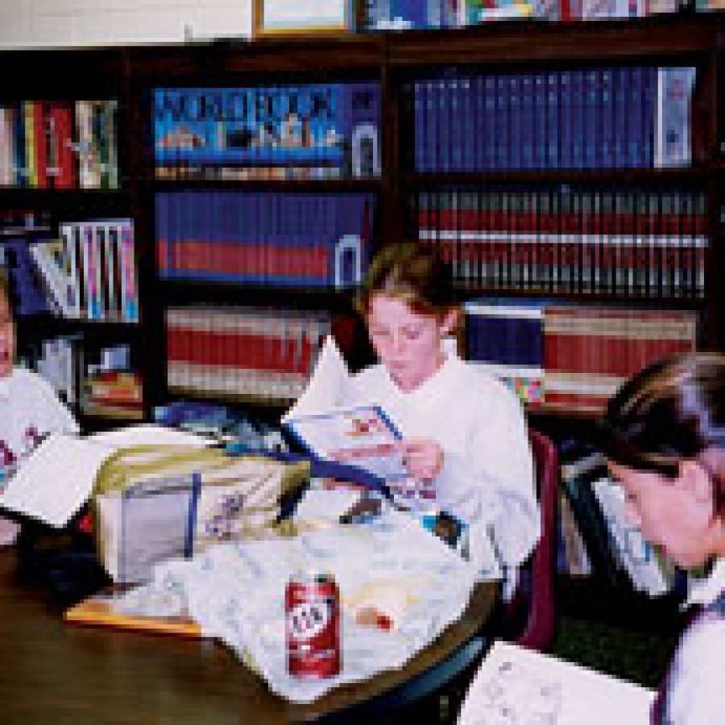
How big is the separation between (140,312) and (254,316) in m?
0.41

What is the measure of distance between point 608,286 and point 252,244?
1138mm

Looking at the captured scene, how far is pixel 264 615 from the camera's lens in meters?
1.79

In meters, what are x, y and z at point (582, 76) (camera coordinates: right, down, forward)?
(0.59, -0.77, 3.32)

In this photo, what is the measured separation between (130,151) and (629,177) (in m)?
1.60

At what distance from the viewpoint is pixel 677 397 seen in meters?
1.37

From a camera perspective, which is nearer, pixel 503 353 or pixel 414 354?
pixel 414 354

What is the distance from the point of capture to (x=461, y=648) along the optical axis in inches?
69.2

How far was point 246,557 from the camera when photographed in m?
1.98

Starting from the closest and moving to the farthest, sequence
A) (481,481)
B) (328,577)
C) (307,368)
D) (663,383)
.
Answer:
1. (663,383)
2. (328,577)
3. (481,481)
4. (307,368)

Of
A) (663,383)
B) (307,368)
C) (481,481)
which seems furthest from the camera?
(307,368)

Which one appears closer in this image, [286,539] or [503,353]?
[286,539]

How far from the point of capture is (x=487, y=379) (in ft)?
8.54

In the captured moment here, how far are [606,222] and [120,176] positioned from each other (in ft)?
5.35

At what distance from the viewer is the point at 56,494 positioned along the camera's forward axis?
6.84 feet

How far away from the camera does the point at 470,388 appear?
2574mm

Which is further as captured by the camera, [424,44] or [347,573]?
[424,44]

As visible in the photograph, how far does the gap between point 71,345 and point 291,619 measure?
113 inches

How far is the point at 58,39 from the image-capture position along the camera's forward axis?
444 centimetres

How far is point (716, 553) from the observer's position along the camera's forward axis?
1388mm

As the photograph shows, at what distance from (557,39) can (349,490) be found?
159 centimetres

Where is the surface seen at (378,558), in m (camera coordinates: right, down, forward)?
(0.03, 0.31, 1.96)

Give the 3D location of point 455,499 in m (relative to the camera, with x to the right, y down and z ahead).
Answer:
(0.18, 0.26, 2.33)
